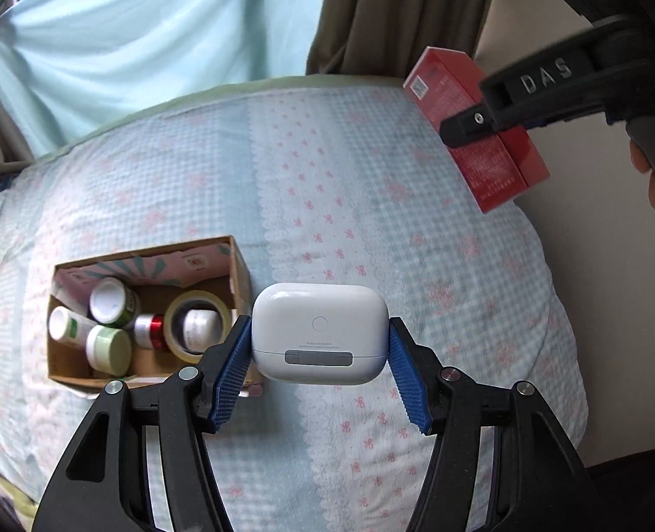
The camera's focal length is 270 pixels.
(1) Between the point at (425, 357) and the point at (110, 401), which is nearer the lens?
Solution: point at (110, 401)
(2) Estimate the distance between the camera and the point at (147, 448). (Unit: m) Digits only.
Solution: 0.248
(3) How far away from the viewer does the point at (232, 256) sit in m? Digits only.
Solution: 0.276
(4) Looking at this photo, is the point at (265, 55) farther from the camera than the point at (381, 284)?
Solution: Yes.
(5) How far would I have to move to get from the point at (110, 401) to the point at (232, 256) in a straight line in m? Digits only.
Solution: 0.232
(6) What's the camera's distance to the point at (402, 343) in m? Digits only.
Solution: 0.098
